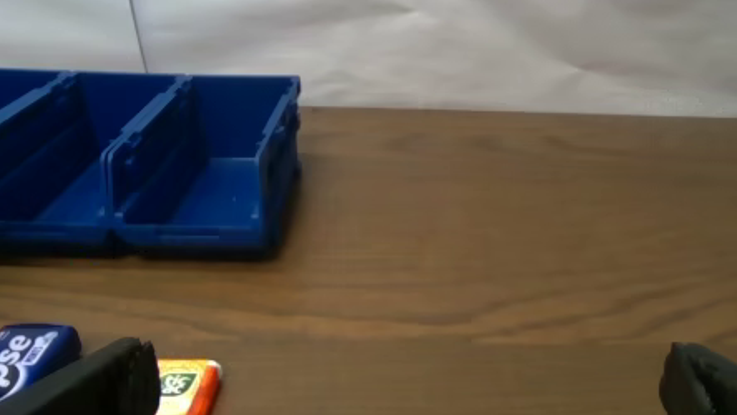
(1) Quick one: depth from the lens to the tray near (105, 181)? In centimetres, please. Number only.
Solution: 35.8
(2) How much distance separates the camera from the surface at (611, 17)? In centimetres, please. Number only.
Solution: 52.9
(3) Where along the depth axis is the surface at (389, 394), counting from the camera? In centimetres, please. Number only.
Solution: 29.5
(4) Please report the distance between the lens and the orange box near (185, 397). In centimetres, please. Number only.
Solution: 27.6
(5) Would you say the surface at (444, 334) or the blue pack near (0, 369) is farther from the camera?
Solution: surface at (444, 334)
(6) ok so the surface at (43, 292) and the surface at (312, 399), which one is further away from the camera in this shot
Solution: surface at (43, 292)
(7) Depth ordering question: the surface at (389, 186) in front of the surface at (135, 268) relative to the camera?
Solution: no
